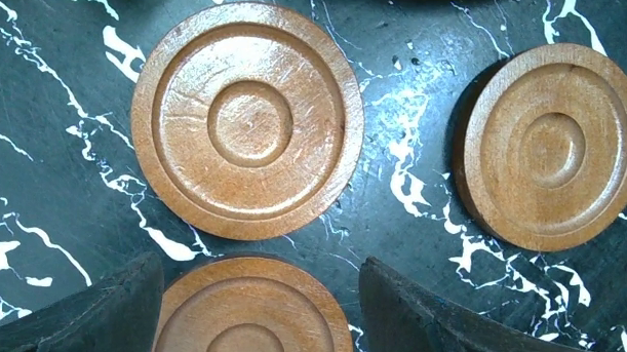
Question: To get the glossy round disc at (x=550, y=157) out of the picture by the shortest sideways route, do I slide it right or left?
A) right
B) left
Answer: A

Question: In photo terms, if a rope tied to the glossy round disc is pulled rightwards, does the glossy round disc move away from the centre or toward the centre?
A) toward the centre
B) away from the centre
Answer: B

